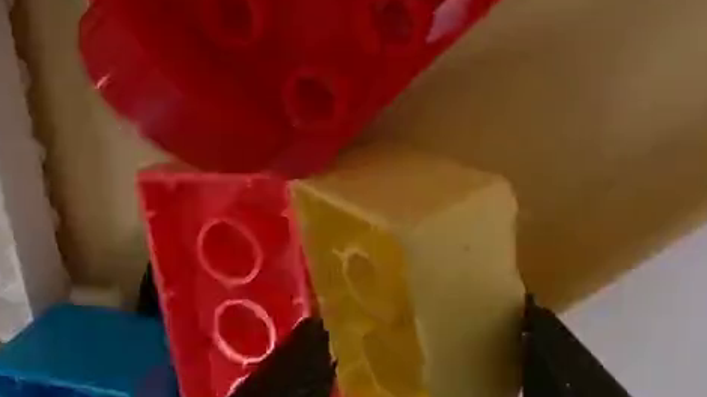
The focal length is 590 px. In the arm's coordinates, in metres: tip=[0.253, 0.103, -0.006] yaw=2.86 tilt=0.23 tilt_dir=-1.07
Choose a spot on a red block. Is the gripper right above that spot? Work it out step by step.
Red block: pixel (229, 289)
Spot straight below the gripper: (426, 343)
Gap right in the image: about -0.034 m
Gap up in the image: about 0.006 m
Image right, in the arm's axes = (cos(yaw), sin(yaw)) = (cos(2.86), sin(2.86)) = (-0.961, 0.278)
Image up, in the arm's axes = (-sin(yaw), cos(yaw)) = (-0.278, -0.961)
Move = gap right * image right + gap up * image up = -0.034 * (-0.961, 0.278) + 0.006 * (-0.278, -0.961) = (0.031, -0.015) m
New position = tip + move = (0.253, 0.103) + (0.031, -0.015) = (0.284, 0.088) m
Distance to move = sqrt(0.031^2 + (-0.015)^2) = 0.034 m
Lined up (within 0.02 m)? 0.034 >= 0.02, so no
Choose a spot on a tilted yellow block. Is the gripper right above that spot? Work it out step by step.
Tilted yellow block: pixel (471, 306)
Spot straight below the gripper: (426, 343)
Gap right in the image: about 0.008 m
Gap up in the image: about 0.013 m
Image right, in the arm's axes = (cos(yaw), sin(yaw)) = (cos(2.86), sin(2.86)) = (-0.961, 0.278)
Image up, in the arm's axes = (-sin(yaw), cos(yaw)) = (-0.278, -0.961)
Move = gap right * image right + gap up * image up = 0.008 * (-0.961, 0.278) + 0.013 * (-0.278, -0.961) = (-0.011, -0.010) m
New position = tip + move = (0.253, 0.103) + (-0.011, -0.010) = (0.242, 0.093) m
Distance to move = sqrt((-0.011)^2 + (-0.010)^2) = 0.015 m
Lined up (within 0.02 m)? 0.015 < 0.02, so yes
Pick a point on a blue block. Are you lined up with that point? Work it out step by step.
Blue block: pixel (80, 382)
Spot straight below the gripper: (426, 343)
Gap right in the image: about -0.061 m
Gap up in the image: about -0.012 m
Image right, in the arm's axes = (cos(yaw), sin(yaw)) = (cos(2.86), sin(2.86)) = (-0.961, 0.278)
Image up, in the arm's axes = (-sin(yaw), cos(yaw)) = (-0.278, -0.961)
Move = gap right * image right + gap up * image up = -0.061 * (-0.961, 0.278) + (-0.012) * (-0.278, -0.961) = (0.062, -0.005) m
New position = tip + move = (0.253, 0.103) + (0.062, -0.005) = (0.315, 0.098) m
Distance to move = sqrt(0.062^2 + (-0.005)^2) = 0.062 m
Lined up (within 0.02 m)? 0.062 >= 0.02, so no
